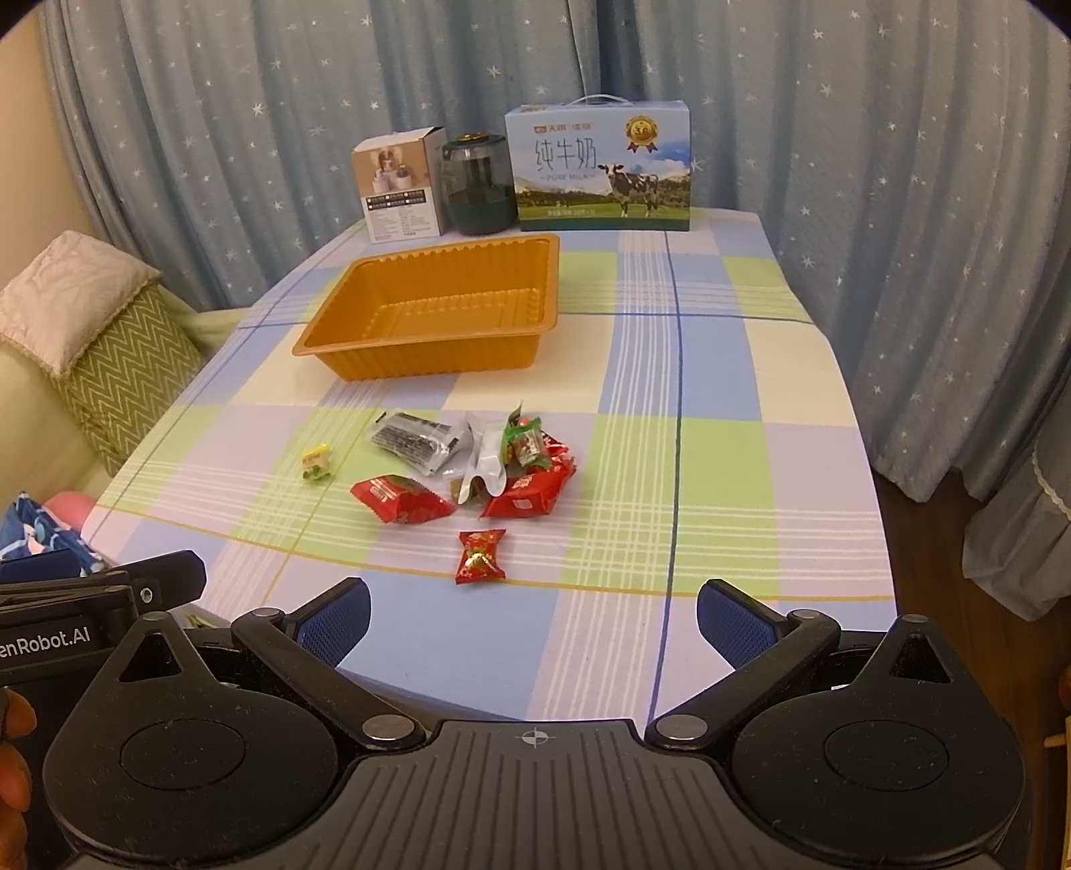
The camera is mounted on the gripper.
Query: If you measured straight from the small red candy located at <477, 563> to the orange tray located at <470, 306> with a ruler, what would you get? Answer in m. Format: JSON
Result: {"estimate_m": 0.366}
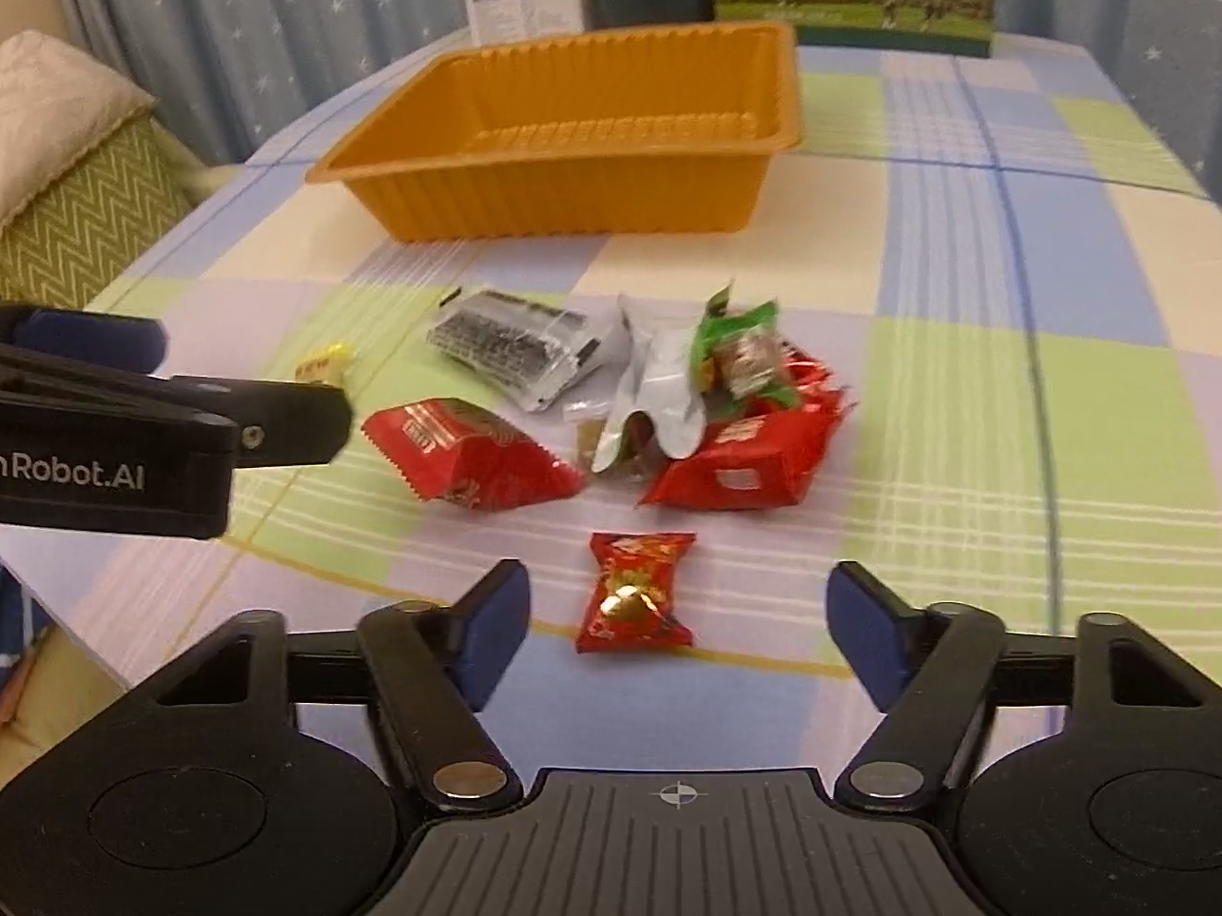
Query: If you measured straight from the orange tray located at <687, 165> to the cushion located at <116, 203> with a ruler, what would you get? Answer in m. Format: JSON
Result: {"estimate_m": 1.109}
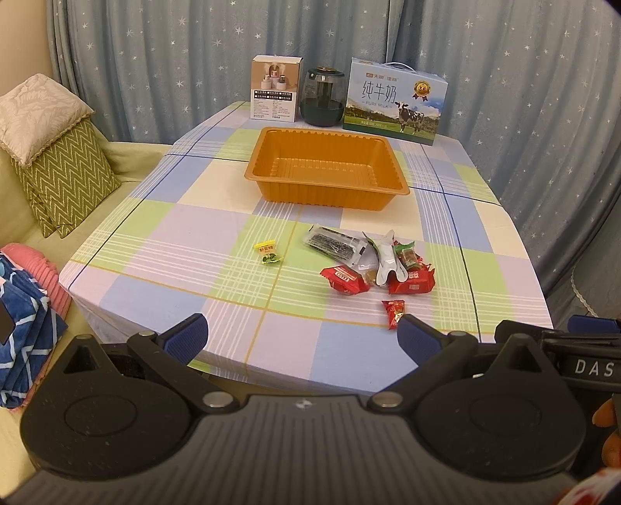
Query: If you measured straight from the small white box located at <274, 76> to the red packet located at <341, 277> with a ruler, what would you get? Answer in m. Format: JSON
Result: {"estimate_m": 0.627}
